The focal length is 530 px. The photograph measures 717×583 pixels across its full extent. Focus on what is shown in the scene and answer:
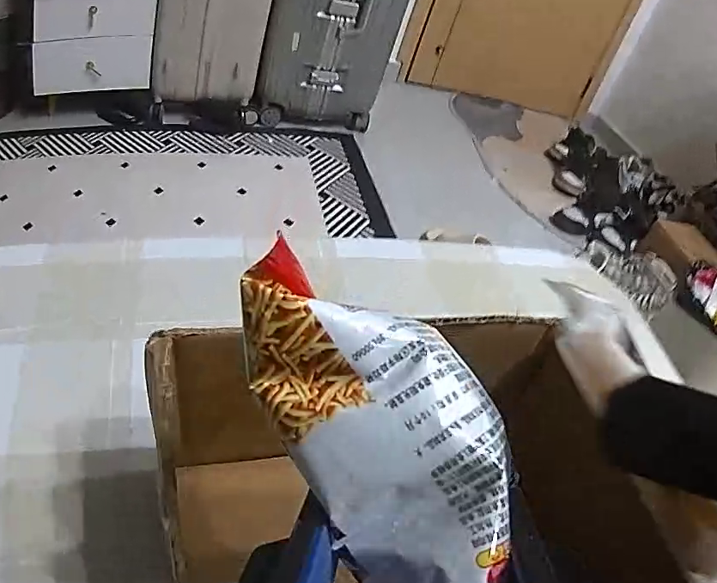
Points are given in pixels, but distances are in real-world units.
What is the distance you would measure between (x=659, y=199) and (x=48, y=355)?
2060 mm

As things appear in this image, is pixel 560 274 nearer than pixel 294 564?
No

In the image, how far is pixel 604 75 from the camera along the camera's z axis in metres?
2.371

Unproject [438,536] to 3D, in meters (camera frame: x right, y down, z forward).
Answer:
(0.014, 0.043, 0.085)

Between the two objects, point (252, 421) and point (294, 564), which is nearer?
point (294, 564)

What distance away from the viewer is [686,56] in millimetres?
1946

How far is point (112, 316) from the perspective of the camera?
1.080 ft

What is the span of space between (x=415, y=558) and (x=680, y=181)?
8.070 feet

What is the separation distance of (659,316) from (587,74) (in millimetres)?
1849

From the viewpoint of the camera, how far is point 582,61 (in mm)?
2303

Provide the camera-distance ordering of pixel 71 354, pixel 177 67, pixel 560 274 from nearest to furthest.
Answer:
1. pixel 71 354
2. pixel 560 274
3. pixel 177 67

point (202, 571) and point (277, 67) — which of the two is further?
point (277, 67)

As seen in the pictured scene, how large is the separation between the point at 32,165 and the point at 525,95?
2.144 metres

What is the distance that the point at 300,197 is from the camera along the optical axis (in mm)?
1347

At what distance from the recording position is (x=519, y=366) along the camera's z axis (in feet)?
0.879

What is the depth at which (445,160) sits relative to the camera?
67.16 inches

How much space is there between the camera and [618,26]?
2167 millimetres

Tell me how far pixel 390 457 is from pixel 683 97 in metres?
2.577

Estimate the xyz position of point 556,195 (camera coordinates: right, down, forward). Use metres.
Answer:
(0.683, -0.353, 1.751)

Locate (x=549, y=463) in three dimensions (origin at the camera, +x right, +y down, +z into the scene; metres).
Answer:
(0.101, 0.090, 0.257)

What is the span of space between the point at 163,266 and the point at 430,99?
1.954m

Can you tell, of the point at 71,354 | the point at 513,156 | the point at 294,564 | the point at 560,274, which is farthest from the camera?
the point at 513,156

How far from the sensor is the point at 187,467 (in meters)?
0.244
